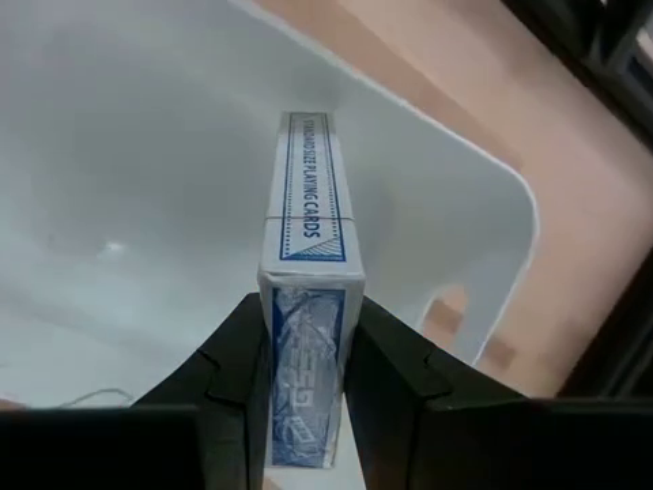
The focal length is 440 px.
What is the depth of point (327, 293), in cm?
7.8
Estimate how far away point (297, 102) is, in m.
0.199
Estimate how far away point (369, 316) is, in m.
0.088
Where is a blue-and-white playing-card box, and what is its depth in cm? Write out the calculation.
Position in the image: (305, 274)
Edge pixels: (260, 291), (362, 291)
Size in the image = 362 - 260 = 102 px
Physical size ≈ 1.8 cm
Depth = focal length * physical size / size in the image = 440 * 1.8 / 102 = 7.8 cm
